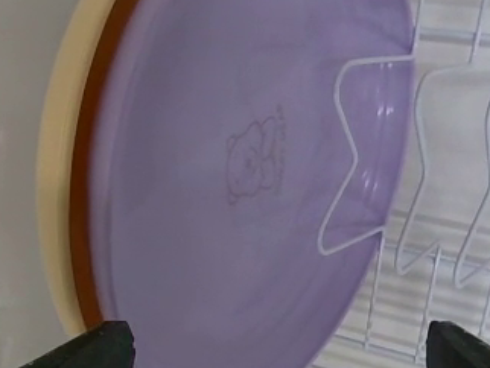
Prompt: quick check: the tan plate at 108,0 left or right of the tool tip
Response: left

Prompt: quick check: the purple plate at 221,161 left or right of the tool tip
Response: left

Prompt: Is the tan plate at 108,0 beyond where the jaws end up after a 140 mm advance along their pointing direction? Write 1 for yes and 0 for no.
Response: 0

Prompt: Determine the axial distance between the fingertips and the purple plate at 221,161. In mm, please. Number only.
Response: 86

